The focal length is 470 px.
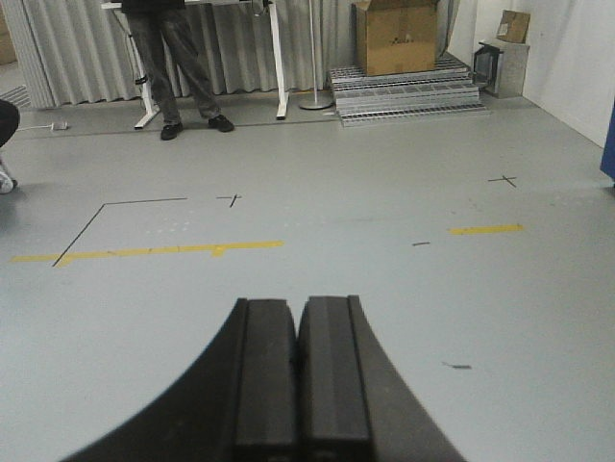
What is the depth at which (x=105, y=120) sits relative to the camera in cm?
359.5

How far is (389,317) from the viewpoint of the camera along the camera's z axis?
1440 mm

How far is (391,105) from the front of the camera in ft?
10.45

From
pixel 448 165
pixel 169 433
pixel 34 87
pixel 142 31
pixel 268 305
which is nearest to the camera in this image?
pixel 169 433

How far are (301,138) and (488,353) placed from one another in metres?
1.90

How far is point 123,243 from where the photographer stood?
1956mm

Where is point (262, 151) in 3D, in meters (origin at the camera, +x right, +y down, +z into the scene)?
(-0.199, -0.340, 2.770)

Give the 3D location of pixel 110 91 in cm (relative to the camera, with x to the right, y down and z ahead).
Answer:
(-155.8, -98.8, 399.9)

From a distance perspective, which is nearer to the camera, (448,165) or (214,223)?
(214,223)

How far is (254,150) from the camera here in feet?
9.17

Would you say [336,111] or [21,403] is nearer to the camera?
[21,403]

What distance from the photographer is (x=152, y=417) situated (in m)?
0.09

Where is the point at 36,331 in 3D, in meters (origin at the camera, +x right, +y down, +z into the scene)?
(-0.822, 0.384, 1.507)

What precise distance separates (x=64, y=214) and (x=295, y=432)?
241.3 centimetres

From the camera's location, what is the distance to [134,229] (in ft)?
6.73

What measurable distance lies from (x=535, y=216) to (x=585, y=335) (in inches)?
26.81

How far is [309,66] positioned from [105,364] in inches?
119.77

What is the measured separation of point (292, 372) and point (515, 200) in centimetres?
213.2

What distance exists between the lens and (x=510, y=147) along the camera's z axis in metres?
2.53

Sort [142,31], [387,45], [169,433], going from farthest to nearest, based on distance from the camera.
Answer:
[387,45], [142,31], [169,433]

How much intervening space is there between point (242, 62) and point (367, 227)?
2.37 m

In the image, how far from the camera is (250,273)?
1693 millimetres
